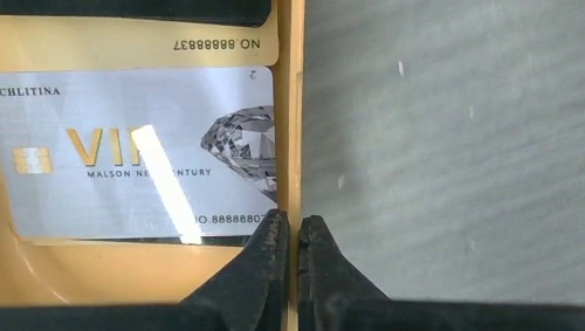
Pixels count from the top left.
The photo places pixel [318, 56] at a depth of 6.1 inches.
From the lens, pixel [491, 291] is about 7.3 inches away.
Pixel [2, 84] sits 6.0 inches from the camera.
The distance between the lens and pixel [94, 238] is 6.6 inches.
